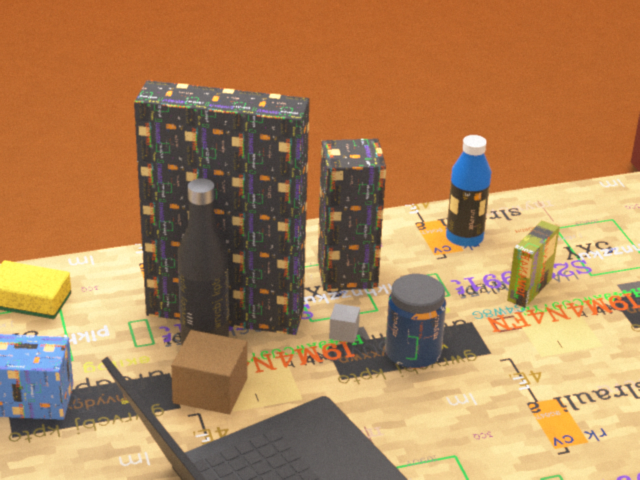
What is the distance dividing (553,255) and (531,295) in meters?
0.064

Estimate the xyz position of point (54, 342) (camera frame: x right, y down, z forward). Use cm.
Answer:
(-30.8, 11.9, 161.1)

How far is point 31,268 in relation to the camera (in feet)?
5.879

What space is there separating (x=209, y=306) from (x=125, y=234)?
1716 millimetres

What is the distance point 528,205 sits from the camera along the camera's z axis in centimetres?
201.0

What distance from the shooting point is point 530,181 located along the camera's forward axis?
359.6 cm

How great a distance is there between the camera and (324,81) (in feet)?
13.147

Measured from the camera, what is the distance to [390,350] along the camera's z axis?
170.1 centimetres

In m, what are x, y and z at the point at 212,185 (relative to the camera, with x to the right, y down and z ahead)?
(-0.124, -0.063, 1.605)

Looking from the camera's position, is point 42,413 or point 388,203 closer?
point 42,413

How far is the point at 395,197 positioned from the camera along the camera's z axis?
351.6 cm

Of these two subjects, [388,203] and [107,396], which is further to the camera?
[388,203]

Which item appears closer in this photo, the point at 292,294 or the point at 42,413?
the point at 42,413

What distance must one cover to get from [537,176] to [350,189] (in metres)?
1.952

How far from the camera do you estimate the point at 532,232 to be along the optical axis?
5.905 ft

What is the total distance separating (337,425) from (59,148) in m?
2.231

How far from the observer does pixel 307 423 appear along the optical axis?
1600 mm
